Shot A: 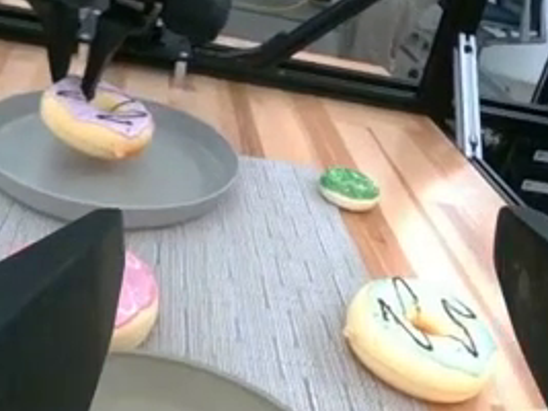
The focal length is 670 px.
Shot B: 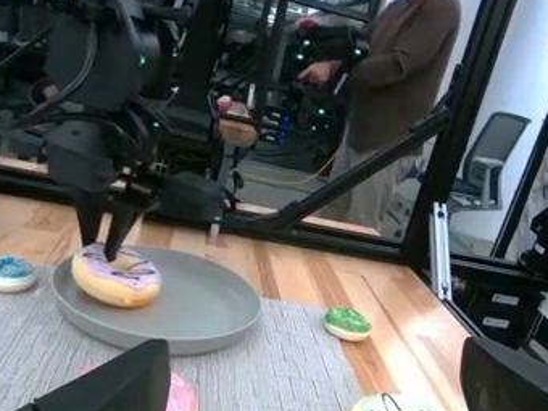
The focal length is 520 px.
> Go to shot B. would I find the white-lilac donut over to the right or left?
Left.
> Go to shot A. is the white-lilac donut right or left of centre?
Left.
